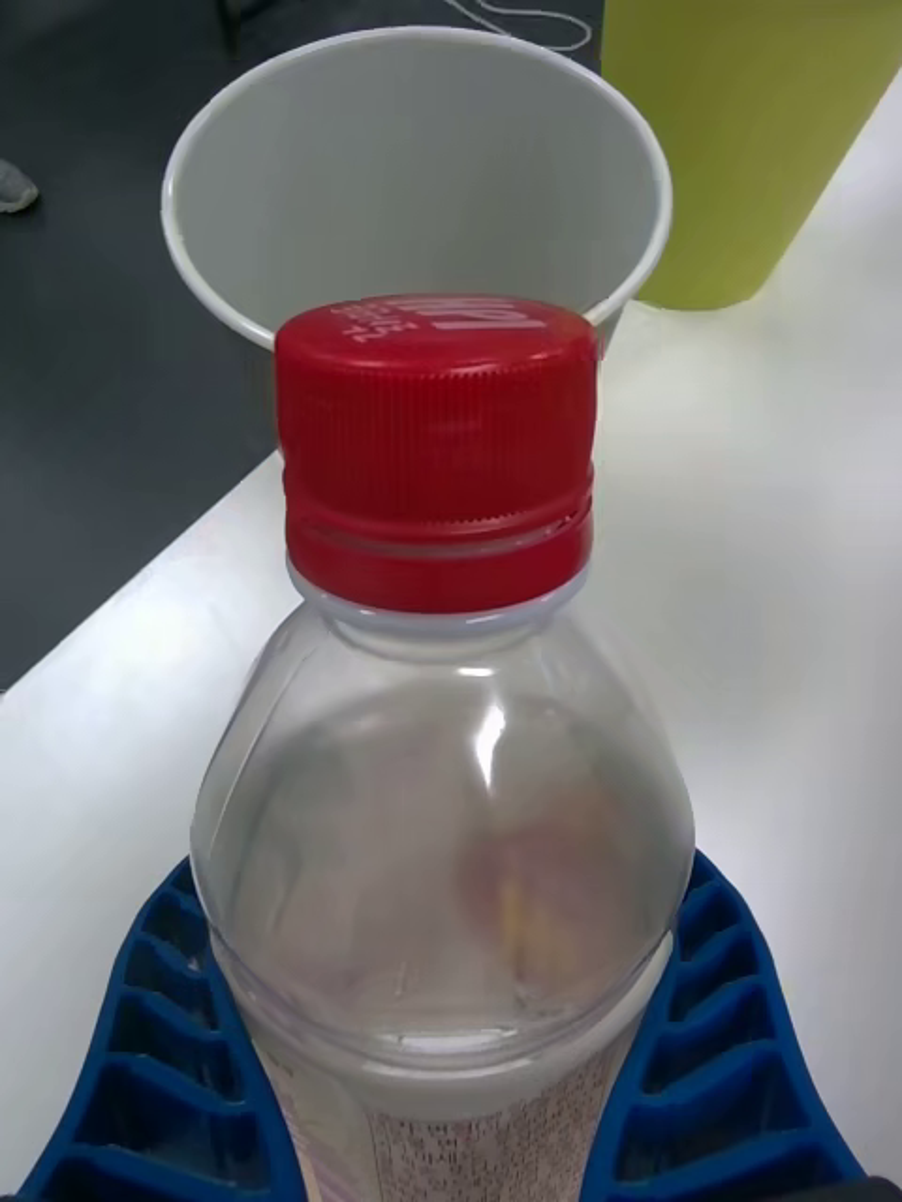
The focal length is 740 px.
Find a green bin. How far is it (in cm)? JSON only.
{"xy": [754, 132], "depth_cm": 43.1}
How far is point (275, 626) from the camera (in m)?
0.466
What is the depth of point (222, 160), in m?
0.330
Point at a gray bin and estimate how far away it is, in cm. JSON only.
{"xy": [416, 209], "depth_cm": 41.6}
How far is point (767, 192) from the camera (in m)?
0.473
